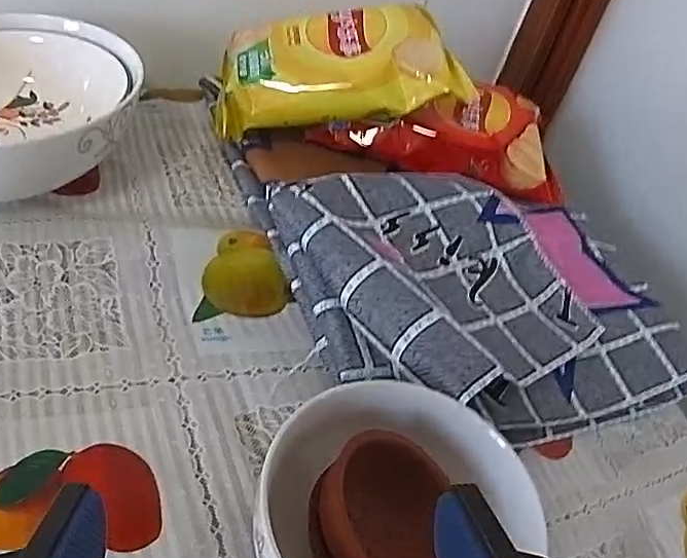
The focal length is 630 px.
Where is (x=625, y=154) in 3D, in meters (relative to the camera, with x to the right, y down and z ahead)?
(0.289, -0.130, 0.595)

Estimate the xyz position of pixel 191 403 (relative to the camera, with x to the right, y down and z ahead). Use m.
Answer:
(-0.073, 0.060, 0.298)

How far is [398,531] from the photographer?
246mm

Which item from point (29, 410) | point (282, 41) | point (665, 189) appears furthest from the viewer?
point (665, 189)

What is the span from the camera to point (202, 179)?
42.7 cm

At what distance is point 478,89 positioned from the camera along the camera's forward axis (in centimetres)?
51.4

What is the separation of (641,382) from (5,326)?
0.376 meters

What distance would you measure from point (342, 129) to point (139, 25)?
0.194 metres

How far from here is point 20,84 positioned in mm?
413

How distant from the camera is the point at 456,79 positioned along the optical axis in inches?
17.15

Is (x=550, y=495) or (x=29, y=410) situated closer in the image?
(x=29, y=410)

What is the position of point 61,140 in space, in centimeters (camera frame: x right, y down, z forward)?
(-14.9, -7.7, 31.1)

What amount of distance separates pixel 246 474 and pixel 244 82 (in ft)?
0.901

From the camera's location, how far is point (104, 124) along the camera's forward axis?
13.07 inches

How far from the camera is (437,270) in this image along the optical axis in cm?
38.1

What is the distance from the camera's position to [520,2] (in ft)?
2.049

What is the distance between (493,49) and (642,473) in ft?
1.563

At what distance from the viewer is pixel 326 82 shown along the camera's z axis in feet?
1.419

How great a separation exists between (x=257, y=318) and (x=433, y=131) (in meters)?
0.214

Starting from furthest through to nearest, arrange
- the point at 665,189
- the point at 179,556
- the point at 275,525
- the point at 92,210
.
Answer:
the point at 665,189, the point at 92,210, the point at 179,556, the point at 275,525

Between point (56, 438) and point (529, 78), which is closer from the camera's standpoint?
point (56, 438)

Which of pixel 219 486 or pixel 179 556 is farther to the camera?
pixel 219 486

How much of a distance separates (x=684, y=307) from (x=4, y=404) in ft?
1.853
